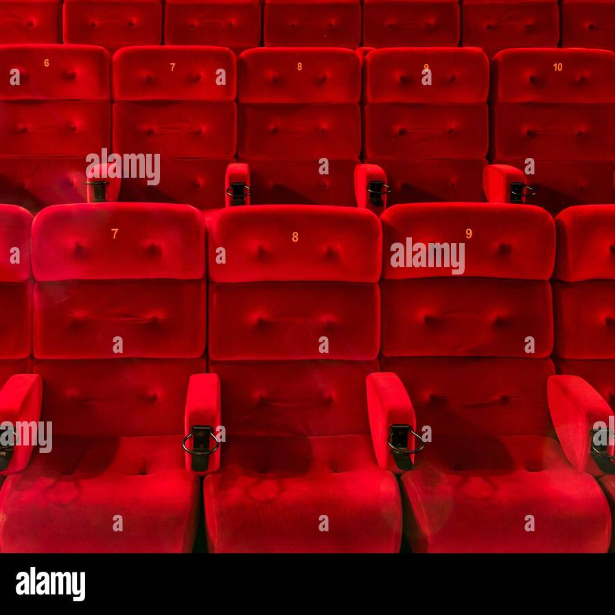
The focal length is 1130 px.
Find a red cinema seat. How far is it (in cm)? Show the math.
Position in the image: (106, 382)
Endpoints: (88, 551), (130, 206)
Apparent span = sqrt((130 - 88)**2 + (551 - 206)**2) = 348 px
Real span ~ 88.0 cm
Distance = focal length * real span / apparent span = 1130 * 88.0 / 348 = 285.7 cm
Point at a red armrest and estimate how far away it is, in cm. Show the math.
Position in the image: (204, 418)
Endpoints: (203, 373), (204, 474)
Apparent span = sqrt((204 - 203)**2 + (474 - 373)**2) = 101 px
Real span ~ 23.9 cm
Distance = focal length * real span / apparent span = 1130 * 23.9 / 101 = 267.4 cm
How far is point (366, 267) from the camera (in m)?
2.932
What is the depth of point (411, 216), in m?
2.956
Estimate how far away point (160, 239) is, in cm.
287.0
